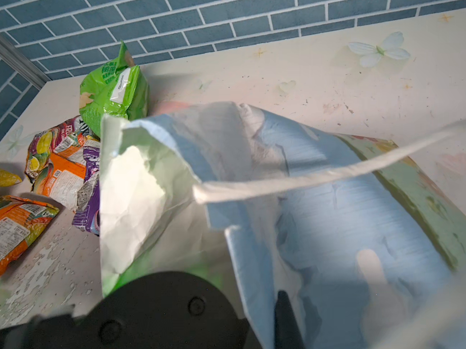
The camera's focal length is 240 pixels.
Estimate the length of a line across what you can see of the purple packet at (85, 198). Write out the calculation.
True span ~ 14.3 cm
Edge pixels: (85, 230), (86, 143)
Span in pixels = sqrt((86 - 85)**2 + (230 - 143)**2) = 87 px
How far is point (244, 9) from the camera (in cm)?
54.0
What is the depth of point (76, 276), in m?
0.364
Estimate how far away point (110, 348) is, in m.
0.066
